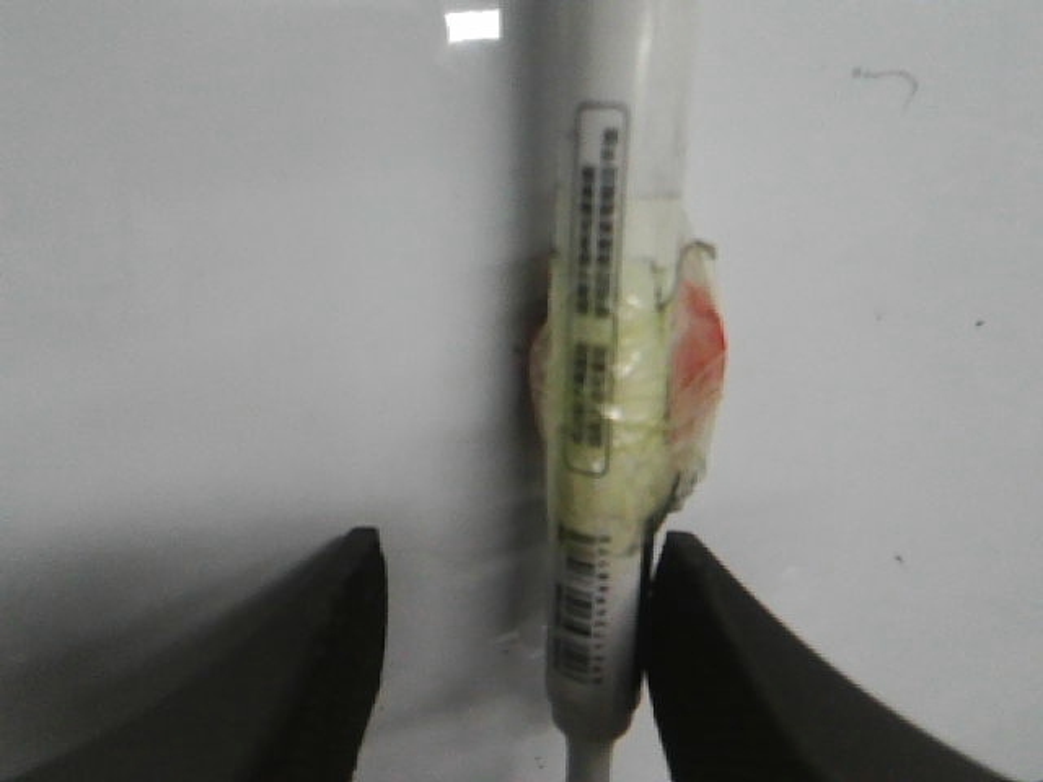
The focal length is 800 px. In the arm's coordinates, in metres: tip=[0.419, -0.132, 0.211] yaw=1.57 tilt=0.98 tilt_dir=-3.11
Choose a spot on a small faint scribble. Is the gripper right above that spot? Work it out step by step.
Small faint scribble: at (897, 74)
Going straight down, the gripper lands at: (520, 628)
Offset right in the image ≈ 0.054 m
Offset up in the image ≈ 0.060 m
Image right, in the arm's axes = (cos(yaw), sin(yaw)) = (cos(1.57), sin(1.57)) = (0.001, 1.000)
Image up, in the arm's axes = (-sin(yaw), cos(yaw)) = (-1.000, 0.001)
Move = offset right × image right + offset up × image up = 0.054 × (0.001, 1.000) + 0.060 × (-1.000, 0.001) = (-0.060, 0.054) m
New position = tip + move = (0.419, -0.132) + (-0.060, 0.054) = (0.359, -0.078) m
Length of the move = √((-0.060)² + 0.054²) = 0.081 m
Lined up (within 0.02 m)? 0.081 ≥ 0.02, so no
